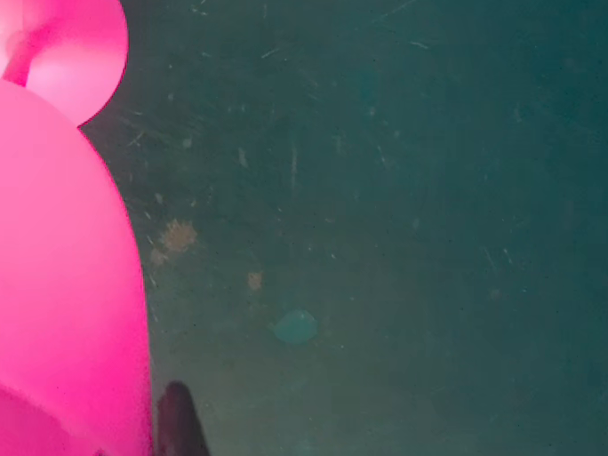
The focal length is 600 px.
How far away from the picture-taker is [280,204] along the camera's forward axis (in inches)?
11.67

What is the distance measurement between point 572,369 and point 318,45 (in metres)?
0.192

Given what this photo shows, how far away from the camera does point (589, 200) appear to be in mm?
342

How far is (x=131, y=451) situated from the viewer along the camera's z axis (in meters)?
0.075

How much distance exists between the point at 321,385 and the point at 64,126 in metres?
0.237

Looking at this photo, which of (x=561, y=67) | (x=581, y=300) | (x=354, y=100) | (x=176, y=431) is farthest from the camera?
(x=581, y=300)

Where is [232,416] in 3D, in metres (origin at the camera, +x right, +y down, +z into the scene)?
(-0.037, 0.081, 0.311)

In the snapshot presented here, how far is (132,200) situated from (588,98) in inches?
8.84

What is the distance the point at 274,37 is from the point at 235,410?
0.544ft

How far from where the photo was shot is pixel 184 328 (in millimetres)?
295

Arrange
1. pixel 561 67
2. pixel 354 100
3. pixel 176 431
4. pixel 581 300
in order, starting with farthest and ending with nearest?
pixel 581 300 > pixel 561 67 > pixel 354 100 > pixel 176 431

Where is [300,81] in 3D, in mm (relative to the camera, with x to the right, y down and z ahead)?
(-2, -65, 287)

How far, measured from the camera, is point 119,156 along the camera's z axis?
0.881ft

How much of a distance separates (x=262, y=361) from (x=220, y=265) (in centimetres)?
4.8

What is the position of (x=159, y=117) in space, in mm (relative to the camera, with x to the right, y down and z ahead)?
(-66, -47, 271)

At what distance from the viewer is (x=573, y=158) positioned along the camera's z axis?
33.5cm

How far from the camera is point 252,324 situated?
304mm

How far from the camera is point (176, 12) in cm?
26.2

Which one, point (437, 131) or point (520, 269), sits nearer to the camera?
point (437, 131)

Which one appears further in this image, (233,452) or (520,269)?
(520,269)

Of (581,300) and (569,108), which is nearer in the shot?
(569,108)

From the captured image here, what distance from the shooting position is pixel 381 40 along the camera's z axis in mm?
295
